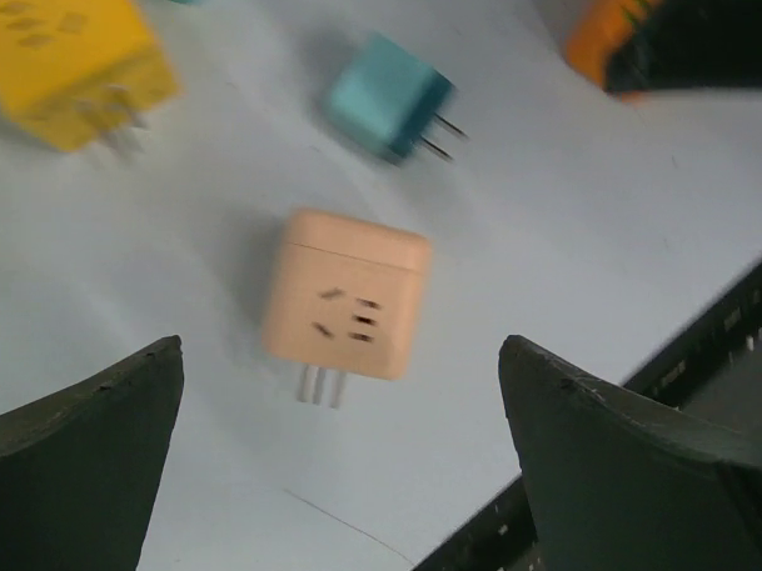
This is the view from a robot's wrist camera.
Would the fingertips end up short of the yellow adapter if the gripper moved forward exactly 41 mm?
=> Yes
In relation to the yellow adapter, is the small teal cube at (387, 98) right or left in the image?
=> Right
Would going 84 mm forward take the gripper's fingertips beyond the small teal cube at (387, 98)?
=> No
